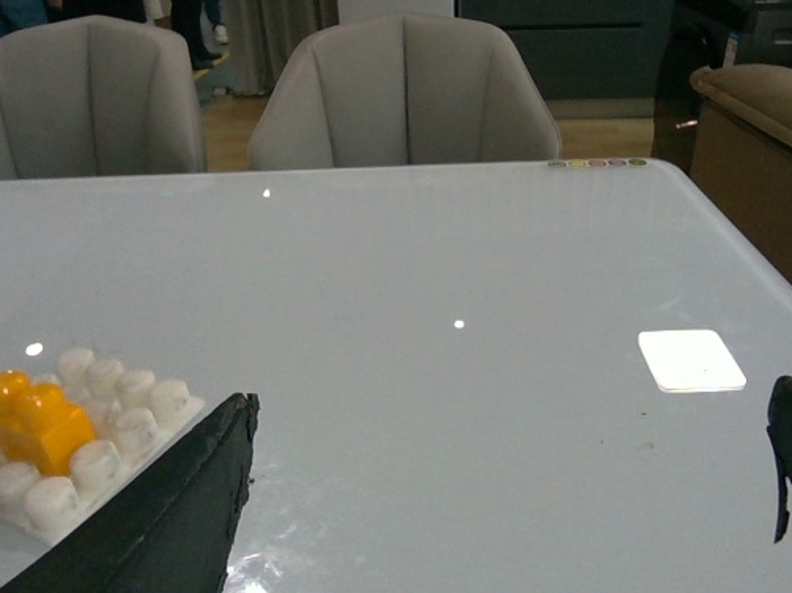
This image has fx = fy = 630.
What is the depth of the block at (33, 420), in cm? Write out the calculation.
Physical size ≈ 5.5 cm
Opposite edges: (2, 454), (62, 390)
Size in the image = √((62 - 2)² + (454 - 390)²) = 88 px
Distance = focal length × physical size / size in the image = 630 × 5.5 / 88 = 39.4 cm
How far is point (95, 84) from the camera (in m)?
1.003
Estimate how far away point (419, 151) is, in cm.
102.2
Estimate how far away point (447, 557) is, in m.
0.362
